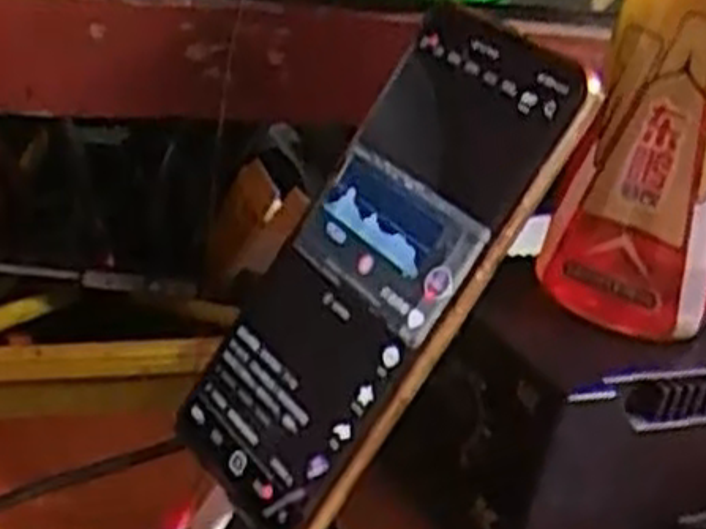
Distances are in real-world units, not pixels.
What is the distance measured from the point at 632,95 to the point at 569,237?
6.0 cm

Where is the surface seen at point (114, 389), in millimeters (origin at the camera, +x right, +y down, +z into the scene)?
(-106, 56, 518)

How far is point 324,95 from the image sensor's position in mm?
494

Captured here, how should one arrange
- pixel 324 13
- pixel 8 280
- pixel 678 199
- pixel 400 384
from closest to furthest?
pixel 400 384, pixel 678 199, pixel 324 13, pixel 8 280

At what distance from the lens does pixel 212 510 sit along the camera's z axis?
1.183 ft

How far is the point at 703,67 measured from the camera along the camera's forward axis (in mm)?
393

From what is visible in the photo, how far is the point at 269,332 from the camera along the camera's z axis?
374 mm

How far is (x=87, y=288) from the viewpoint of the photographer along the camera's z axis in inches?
21.37

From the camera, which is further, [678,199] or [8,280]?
[8,280]

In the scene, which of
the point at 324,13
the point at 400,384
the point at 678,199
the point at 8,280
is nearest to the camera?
the point at 400,384

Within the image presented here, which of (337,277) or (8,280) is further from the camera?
(8,280)

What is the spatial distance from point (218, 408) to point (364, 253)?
0.071 m

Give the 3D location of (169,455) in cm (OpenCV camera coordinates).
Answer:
(-6.6, 6.9, 41.9)

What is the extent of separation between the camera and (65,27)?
43.5 centimetres

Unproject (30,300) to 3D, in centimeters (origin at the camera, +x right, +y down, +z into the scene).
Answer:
(-14.8, 1.7, 53.5)

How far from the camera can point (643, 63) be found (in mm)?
407

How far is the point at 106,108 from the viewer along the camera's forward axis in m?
0.435

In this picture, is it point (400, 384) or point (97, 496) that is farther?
point (97, 496)

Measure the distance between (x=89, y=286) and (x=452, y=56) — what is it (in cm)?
25.1

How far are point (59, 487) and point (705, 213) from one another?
251 mm

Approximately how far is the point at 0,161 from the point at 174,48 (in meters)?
0.157

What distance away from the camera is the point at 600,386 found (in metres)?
0.389

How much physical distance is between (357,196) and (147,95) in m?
0.126
